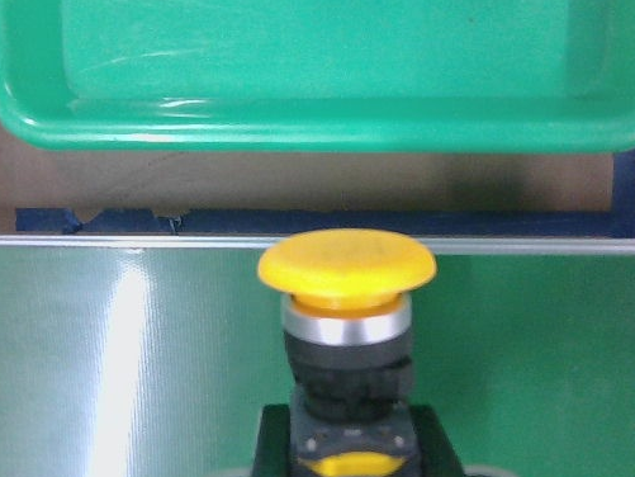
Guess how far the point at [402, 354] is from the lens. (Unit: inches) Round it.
5

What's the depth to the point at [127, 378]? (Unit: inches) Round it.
7

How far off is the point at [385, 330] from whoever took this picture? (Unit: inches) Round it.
5

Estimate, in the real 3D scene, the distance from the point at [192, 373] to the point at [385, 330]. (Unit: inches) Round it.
3

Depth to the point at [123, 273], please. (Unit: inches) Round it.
7

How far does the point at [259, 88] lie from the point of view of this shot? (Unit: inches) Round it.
9

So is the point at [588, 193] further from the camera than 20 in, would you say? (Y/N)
N

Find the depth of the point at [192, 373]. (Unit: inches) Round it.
7

